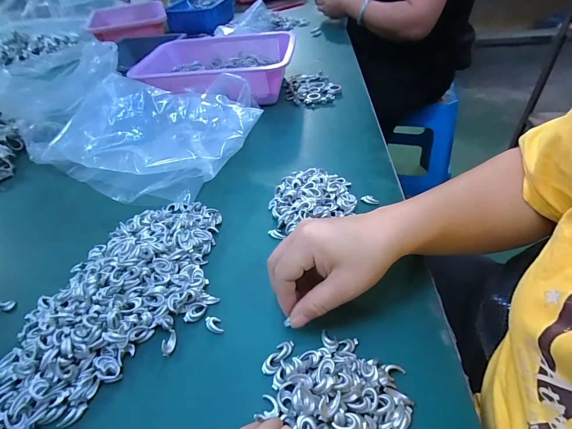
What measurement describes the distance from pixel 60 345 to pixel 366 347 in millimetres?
258

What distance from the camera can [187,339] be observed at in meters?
0.28

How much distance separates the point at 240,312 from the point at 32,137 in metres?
0.54

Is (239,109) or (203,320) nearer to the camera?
(203,320)

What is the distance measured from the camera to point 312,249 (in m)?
0.24

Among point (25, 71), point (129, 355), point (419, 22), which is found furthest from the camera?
point (419, 22)

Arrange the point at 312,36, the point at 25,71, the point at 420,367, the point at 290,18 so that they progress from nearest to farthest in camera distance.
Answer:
the point at 420,367 < the point at 25,71 < the point at 312,36 < the point at 290,18

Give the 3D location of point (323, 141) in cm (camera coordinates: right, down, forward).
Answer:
(6.0, -11.7, 51.1)

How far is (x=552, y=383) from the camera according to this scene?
0.18 m

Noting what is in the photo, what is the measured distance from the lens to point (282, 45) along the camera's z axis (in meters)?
0.71

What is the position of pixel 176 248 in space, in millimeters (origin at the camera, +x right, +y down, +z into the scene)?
(-119, 37, 346)

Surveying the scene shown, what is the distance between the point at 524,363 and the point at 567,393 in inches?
1.25

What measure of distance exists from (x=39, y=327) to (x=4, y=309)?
0.240 feet

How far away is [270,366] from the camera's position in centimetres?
25.5

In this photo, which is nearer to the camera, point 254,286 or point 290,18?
point 254,286

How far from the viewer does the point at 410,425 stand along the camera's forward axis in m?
0.22

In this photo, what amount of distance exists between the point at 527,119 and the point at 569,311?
1678mm

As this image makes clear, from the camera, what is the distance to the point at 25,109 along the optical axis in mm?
528

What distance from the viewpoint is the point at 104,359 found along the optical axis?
0.27 metres

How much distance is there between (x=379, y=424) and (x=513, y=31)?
111.79 inches

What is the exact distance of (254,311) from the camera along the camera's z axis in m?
0.30

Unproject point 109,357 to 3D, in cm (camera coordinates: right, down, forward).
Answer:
(-15.0, 12.1, 27.0)

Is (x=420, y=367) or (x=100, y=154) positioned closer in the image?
(x=420, y=367)
